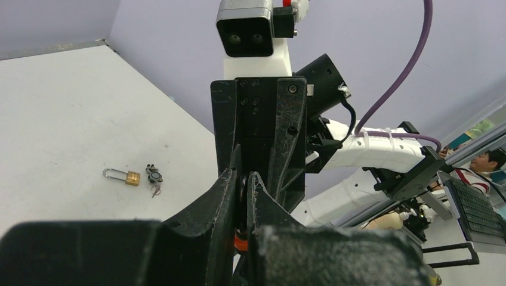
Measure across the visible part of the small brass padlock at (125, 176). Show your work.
Physical span ≈ 7.5 cm
Edges: (103, 170), (139, 180)
Span in pixels = √((139 − 103)² + (180 − 170)²) = 37 px
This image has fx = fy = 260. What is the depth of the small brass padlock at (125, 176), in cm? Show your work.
Distance from the camera = focal length × physical span / span in pixels = 260 × 7.5 / 37 = 52.7 cm
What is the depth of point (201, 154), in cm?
76.0
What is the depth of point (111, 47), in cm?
86.7
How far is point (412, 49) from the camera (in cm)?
66.6
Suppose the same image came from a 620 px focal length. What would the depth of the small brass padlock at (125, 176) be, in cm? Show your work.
Distance from the camera = focal length × physical span / span in pixels = 620 × 7.5 / 37 = 125.7 cm
